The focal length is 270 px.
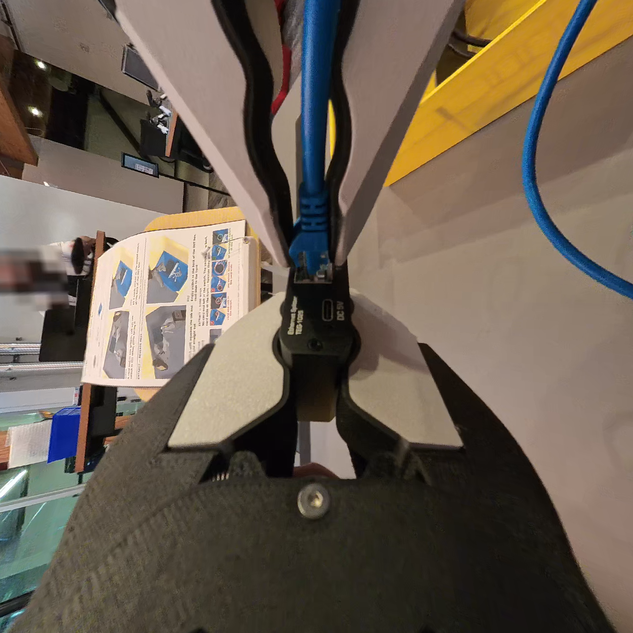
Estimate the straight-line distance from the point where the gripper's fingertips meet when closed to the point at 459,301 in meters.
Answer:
0.249

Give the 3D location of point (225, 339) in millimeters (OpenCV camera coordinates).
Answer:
(-32, 8, 94)

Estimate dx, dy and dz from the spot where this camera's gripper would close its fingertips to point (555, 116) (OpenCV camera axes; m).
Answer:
(0.228, -0.181, 0.111)

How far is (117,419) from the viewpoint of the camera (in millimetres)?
2321

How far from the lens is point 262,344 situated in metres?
0.092

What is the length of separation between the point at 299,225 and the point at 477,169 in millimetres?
332

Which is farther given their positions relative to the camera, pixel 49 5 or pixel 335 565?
pixel 49 5

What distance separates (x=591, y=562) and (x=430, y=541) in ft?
1.049

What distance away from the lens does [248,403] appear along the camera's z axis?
72 millimetres

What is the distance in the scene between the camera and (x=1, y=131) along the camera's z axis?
4811 mm

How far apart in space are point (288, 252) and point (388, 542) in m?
0.074

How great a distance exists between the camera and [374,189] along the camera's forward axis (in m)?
0.072

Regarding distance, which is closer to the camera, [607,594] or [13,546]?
[607,594]

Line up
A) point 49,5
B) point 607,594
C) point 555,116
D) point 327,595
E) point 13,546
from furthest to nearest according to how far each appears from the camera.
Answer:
point 49,5 > point 13,546 > point 555,116 > point 607,594 > point 327,595

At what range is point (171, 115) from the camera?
6.678 ft

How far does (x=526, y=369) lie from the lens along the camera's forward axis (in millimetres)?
263

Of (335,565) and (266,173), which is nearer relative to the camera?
(335,565)

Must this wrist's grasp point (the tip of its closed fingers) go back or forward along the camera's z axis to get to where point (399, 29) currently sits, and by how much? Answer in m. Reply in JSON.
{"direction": "back", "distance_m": 0.094}

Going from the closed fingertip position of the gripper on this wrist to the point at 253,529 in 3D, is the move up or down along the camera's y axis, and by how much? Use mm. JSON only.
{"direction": "down", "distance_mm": 47}

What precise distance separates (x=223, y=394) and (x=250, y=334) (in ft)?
0.090

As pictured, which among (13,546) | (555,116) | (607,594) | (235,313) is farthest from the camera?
(13,546)

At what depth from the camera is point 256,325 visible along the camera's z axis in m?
0.102

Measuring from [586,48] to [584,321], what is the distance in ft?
0.750

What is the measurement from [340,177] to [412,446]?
6.7cm

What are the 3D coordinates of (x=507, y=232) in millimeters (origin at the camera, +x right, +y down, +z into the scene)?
(203, -89, 282)

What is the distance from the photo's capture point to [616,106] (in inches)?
8.71

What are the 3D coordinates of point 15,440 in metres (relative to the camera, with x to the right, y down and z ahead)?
(-1.324, 0.547, 1.170)
